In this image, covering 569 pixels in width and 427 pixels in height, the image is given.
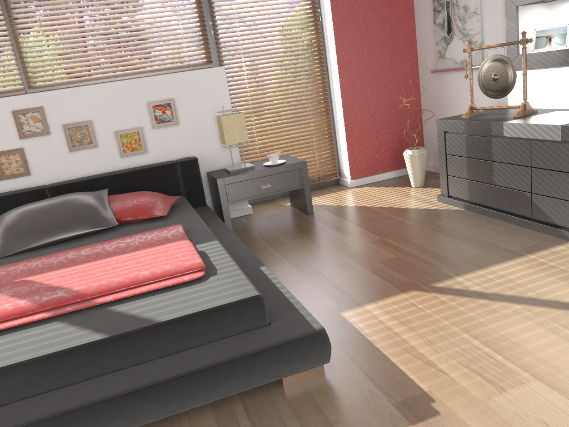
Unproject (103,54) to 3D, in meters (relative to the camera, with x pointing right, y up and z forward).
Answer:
(-1.41, 1.24, 3.84)

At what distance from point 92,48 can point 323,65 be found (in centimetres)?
191

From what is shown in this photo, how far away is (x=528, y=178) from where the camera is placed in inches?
111

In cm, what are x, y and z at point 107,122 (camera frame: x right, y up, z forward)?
(-130, 67, 363)

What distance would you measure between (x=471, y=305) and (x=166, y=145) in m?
2.57

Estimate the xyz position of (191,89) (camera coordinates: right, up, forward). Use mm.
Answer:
(-713, 948, 3777)

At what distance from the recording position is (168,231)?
8.71 ft

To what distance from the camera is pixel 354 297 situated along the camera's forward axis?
2347 mm

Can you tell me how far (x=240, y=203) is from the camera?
4.09 metres

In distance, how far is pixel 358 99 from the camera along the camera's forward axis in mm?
4354

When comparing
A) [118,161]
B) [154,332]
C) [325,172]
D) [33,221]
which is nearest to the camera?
[154,332]

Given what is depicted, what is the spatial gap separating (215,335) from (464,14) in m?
3.22

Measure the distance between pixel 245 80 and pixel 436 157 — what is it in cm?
187

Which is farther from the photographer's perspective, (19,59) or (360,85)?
(360,85)

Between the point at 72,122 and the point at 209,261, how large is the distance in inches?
78.6

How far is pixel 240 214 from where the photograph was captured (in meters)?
4.09

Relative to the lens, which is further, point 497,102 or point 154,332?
point 497,102

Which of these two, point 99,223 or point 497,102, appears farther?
point 497,102

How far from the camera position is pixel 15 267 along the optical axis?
8.01 feet

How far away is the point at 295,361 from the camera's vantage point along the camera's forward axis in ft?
5.60

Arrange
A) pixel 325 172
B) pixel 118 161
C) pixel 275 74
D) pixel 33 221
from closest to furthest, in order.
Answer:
pixel 33 221 < pixel 118 161 < pixel 275 74 < pixel 325 172

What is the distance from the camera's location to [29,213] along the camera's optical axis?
115 inches

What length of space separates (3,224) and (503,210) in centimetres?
302
